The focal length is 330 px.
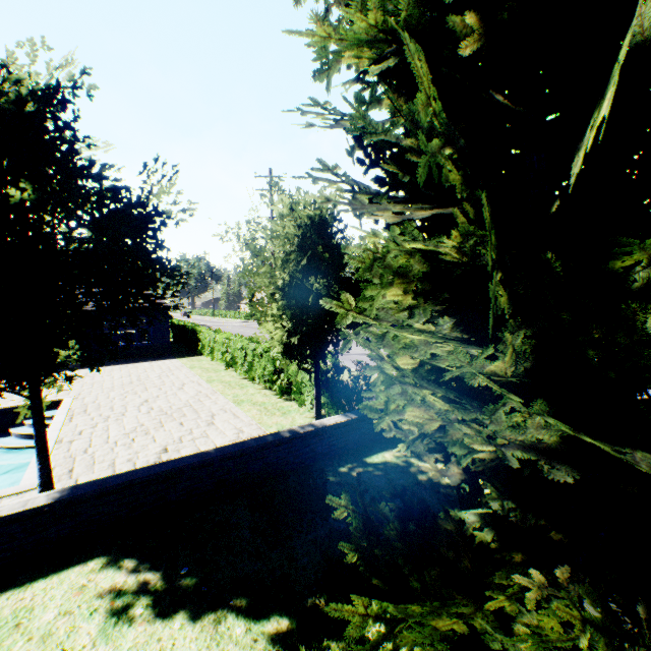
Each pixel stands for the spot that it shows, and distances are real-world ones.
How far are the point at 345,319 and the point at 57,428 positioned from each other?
10353 millimetres

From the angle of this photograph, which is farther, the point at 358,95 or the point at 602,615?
the point at 358,95

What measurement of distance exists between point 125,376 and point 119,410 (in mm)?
6171

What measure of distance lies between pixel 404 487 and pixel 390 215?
2.90 meters

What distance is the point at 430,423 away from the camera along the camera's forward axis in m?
2.44

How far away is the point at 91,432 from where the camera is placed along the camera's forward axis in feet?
30.4

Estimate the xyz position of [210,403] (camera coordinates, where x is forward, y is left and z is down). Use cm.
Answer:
(1170, 415, 280)

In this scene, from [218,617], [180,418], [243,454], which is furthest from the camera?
[180,418]

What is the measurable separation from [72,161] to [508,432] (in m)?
7.09

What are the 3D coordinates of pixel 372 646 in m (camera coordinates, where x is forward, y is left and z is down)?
(2.69, -0.39, 2.65)

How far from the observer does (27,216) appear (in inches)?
210

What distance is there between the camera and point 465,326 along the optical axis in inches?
133

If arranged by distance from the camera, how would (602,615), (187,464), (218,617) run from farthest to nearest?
(187,464), (218,617), (602,615)

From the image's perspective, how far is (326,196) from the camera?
123 inches

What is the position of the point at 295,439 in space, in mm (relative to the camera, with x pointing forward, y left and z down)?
(6922, 638, 2433)

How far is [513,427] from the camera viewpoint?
6.16ft

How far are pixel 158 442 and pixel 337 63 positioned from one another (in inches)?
351

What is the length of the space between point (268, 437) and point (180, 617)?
3.13 m

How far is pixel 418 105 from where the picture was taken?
153cm

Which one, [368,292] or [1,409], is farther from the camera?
[1,409]

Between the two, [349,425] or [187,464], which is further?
[349,425]

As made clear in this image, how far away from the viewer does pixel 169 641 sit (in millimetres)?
3463

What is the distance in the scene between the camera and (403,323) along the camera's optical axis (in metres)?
3.50
